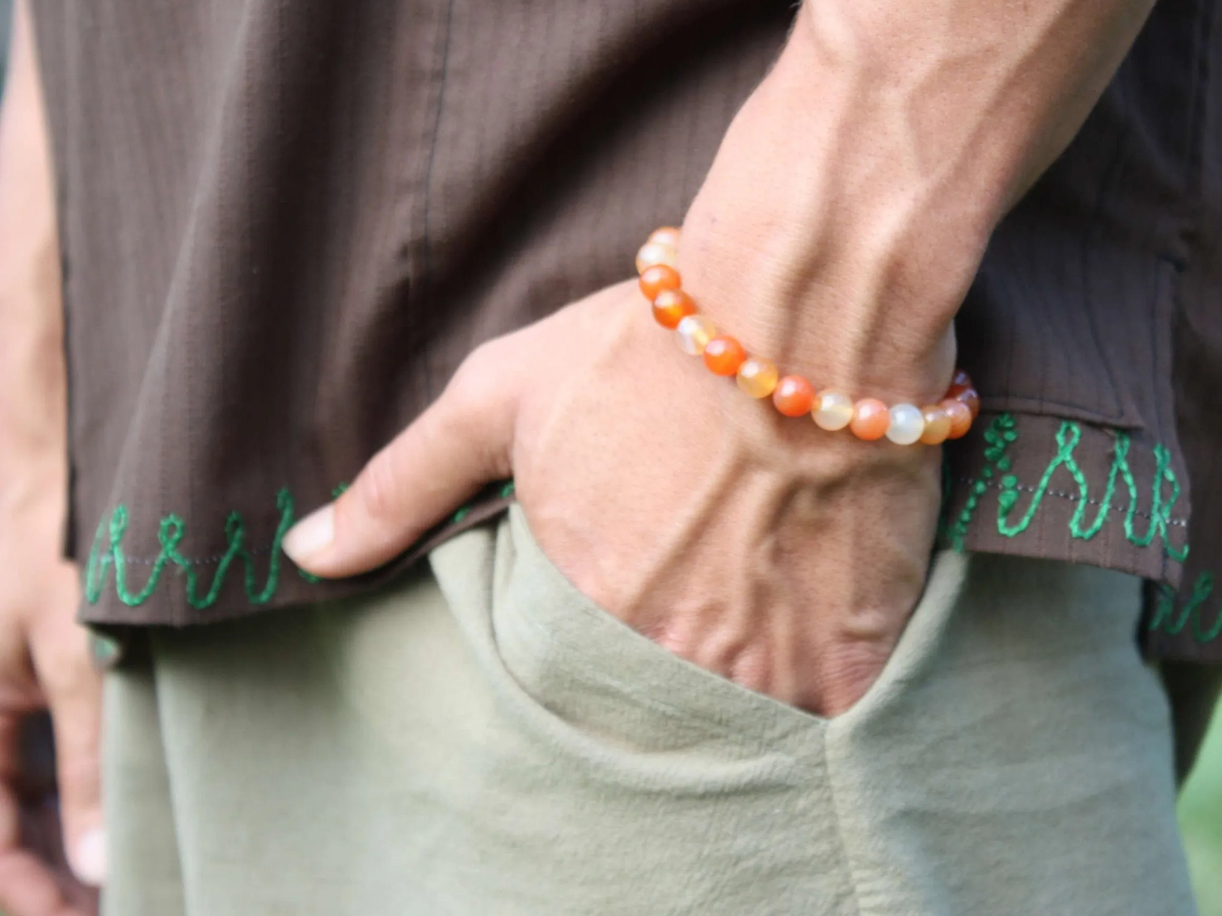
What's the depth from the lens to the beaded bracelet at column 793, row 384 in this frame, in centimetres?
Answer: 43.4 cm
